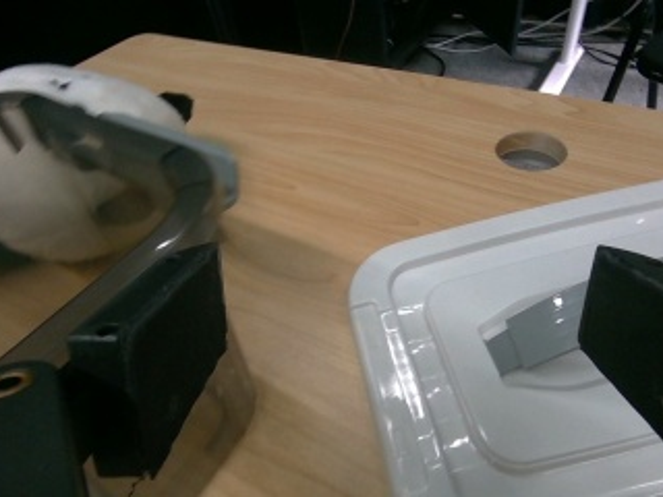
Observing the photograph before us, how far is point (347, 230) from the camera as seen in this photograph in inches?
11.51

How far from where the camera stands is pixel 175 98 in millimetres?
339

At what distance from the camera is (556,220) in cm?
25.8

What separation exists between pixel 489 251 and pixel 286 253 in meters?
0.12

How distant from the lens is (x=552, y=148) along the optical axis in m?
0.33

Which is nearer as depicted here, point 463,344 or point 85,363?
point 85,363

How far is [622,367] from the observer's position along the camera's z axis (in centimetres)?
7.6

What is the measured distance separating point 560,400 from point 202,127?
36.0 cm

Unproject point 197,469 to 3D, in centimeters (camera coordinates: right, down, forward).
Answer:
(-5.8, 9.6, 19.9)

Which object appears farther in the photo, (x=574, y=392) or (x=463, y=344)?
(x=463, y=344)

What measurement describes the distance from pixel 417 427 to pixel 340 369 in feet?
0.16

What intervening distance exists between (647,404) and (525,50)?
1.99 meters

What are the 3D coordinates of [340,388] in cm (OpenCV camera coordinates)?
(0.5, 6.8, 21.8)

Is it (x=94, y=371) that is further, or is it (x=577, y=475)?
(x=577, y=475)

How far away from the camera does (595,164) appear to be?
0.981 ft

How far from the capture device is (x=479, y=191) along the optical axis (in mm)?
298

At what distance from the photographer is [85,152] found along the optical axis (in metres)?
0.19

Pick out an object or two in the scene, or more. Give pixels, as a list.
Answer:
- glass dish (141, 156)
